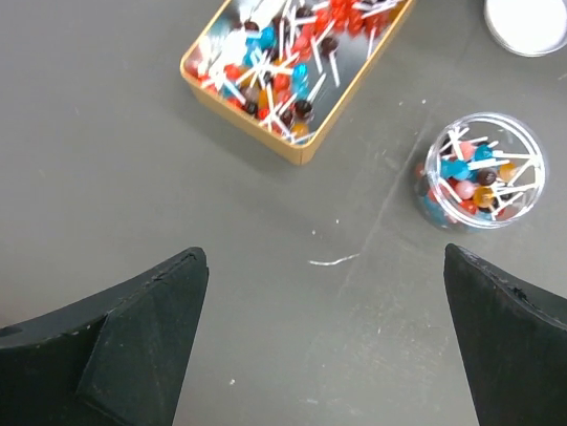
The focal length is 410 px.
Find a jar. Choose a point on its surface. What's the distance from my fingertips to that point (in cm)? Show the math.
Where the fingertips would meet: pixel (323, 257), depth ≈ 14.9 cm
Jar: pixel (481, 176), depth ≈ 29.9 cm
Ahead = object depth − fingertip depth = 29.9 − 14.9 = 15.0 cm
Right of the fingertips ≈ 11.7 cm
Down from the fingertips ≈ -3.9 cm
Total distance = √(ahead² + right² + down²) = √(15.0² + 11.7² + (-3.9)²) = 19.4 cm
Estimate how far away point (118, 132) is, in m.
0.34
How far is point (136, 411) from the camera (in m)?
0.10
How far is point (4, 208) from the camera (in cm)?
32.4
